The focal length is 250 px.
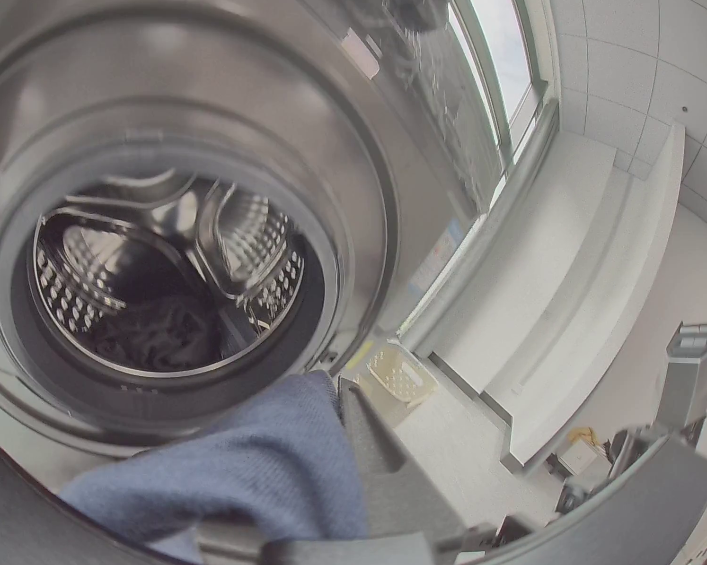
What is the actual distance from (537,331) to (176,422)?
9.312 feet

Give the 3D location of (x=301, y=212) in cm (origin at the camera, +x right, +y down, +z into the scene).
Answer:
(-3.8, -5.2, 17.5)

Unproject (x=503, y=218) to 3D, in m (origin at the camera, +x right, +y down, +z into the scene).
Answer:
(1.287, -0.512, 1.895)

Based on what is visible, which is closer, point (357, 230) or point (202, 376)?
point (357, 230)

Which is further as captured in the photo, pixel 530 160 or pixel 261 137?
pixel 530 160

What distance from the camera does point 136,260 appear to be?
33.3 centimetres

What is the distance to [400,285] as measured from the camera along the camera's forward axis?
318 mm

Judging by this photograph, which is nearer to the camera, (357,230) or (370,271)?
(357,230)

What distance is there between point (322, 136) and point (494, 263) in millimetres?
2413

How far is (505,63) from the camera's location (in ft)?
4.085

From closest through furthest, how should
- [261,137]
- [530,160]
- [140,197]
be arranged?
[261,137] → [140,197] → [530,160]

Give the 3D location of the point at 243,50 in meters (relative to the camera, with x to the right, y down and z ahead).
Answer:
(-0.058, -0.127, 0.090)

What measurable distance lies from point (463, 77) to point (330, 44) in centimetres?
15.7

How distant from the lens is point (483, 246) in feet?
6.327

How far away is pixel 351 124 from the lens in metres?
0.156

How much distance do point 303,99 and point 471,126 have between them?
0.639 feet

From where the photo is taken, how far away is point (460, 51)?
0.166 metres

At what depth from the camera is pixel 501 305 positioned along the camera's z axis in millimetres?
2084

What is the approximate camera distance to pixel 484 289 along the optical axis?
217.2 centimetres

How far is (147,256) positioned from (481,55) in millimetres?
1875

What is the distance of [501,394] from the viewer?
2.248 meters

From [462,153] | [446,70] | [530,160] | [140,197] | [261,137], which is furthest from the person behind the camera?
[530,160]

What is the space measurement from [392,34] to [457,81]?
9.8 centimetres
